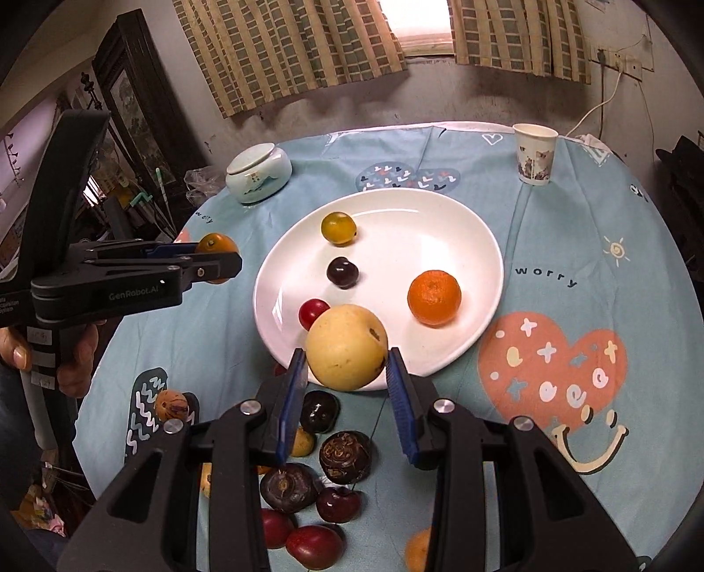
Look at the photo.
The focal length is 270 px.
If you cut the photo vertically between the greenish-orange citrus at (216, 243) and the dark cherry at (342, 273), would the dark cherry at (342, 273) be on the right-hand piece? Yes.
Would recording the width of the lidded ceramic jar in place of the width of the dark cherry at (342, 273) underestimate or overestimate the true width of the dark cherry at (342, 273)? Overestimate.
If a depth map placed the dark cherry at (342, 273) at the distance where the greenish-orange citrus at (216, 243) really is, would the mapped distance for the dark cherry at (342, 273) be too low or too high? Too low.
In a depth map where nearer surfaces are rendered brighter, which of the dark cherry at (342, 273) or the lidded ceramic jar would appear brighter? The dark cherry.
If the image is revealed gradually from the bottom up, which of the lidded ceramic jar or the dark cherry at (342, 273) appears first? The dark cherry.
If you convert top-origin pixel y to y-up coordinates using y' = height - y, which has the smaller y', the pale yellow pear-like fruit at (347, 347) or the lidded ceramic jar? The pale yellow pear-like fruit.
